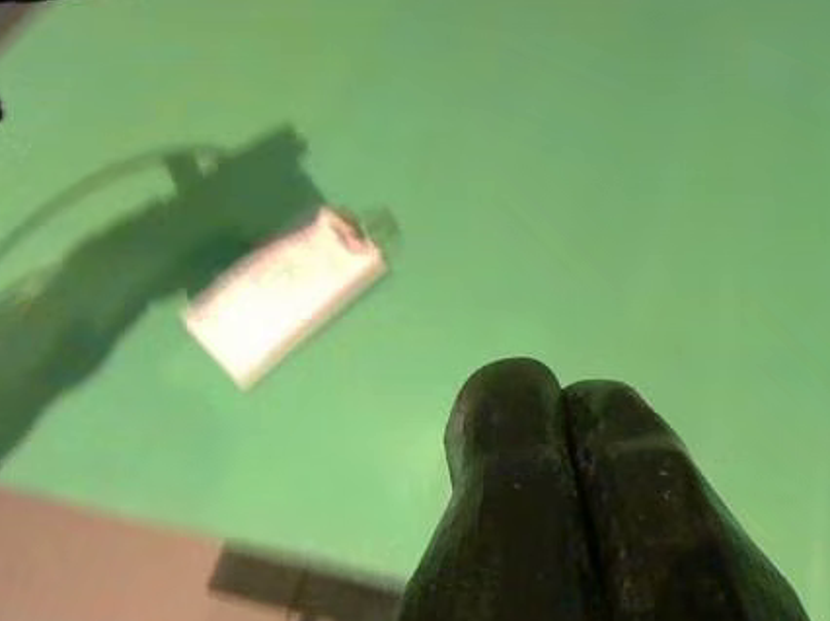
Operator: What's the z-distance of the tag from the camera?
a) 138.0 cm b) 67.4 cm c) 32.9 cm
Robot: c)
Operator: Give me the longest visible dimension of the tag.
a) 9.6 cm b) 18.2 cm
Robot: a)
